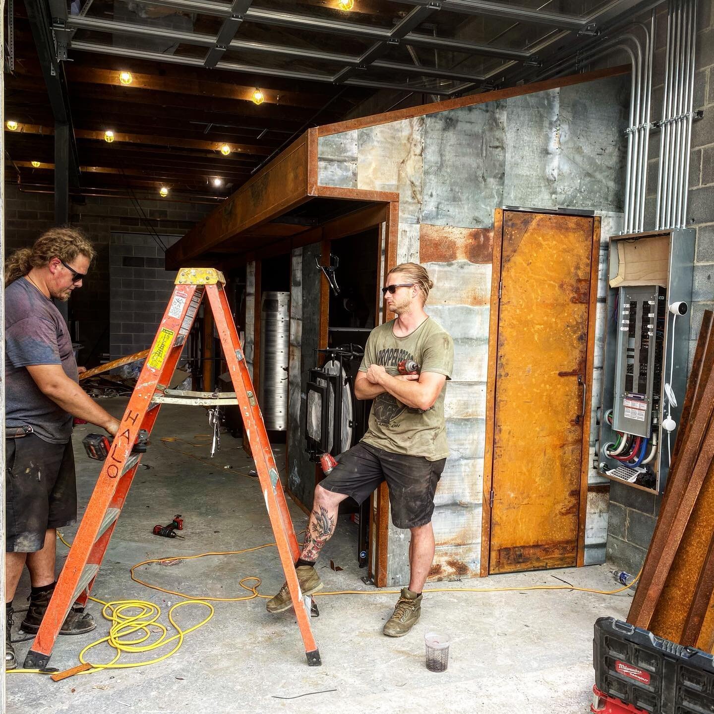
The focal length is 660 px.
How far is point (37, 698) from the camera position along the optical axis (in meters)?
2.41

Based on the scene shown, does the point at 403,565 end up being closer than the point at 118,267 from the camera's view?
Yes

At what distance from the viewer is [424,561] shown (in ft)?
10.0

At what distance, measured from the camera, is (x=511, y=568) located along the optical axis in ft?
12.2

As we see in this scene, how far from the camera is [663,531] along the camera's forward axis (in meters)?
2.89

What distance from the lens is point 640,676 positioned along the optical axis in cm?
221

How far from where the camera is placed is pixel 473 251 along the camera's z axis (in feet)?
11.6

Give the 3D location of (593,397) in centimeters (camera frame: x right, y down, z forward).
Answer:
(137, 24, 380)

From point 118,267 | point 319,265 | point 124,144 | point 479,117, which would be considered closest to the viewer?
point 479,117

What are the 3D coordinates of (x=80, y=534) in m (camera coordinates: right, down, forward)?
(-1.11, 0.71, 2.64)

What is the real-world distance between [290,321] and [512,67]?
243 cm

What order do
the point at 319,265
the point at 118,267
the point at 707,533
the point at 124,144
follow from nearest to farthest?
the point at 707,533 < the point at 319,265 < the point at 124,144 < the point at 118,267

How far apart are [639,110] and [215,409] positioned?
9.08ft

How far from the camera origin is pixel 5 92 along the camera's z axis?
5.65 metres

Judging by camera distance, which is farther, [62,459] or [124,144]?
[124,144]

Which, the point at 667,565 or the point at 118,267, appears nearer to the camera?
the point at 667,565

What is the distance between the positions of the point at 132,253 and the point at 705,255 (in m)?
10.6

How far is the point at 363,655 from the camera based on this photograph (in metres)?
2.78

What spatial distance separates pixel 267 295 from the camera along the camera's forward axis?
6566 mm

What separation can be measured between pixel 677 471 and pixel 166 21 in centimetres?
361

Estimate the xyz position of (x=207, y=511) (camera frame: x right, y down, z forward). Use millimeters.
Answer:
(-1086, 1122, 4781)

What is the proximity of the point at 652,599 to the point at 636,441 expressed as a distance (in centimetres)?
100

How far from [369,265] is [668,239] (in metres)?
4.15
